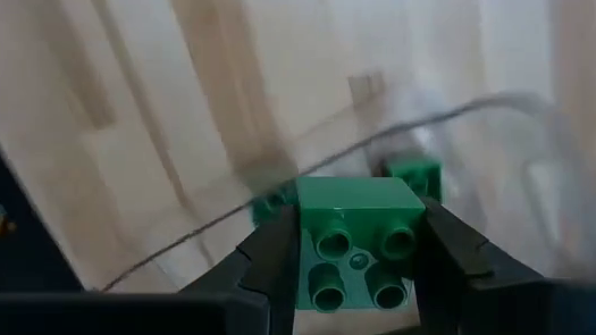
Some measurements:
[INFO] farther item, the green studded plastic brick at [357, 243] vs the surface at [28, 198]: the surface at [28, 198]
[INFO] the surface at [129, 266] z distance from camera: 28 cm
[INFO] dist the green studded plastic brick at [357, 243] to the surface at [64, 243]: 27 cm
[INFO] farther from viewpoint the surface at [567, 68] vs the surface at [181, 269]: the surface at [181, 269]
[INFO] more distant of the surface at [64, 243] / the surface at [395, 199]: the surface at [64, 243]
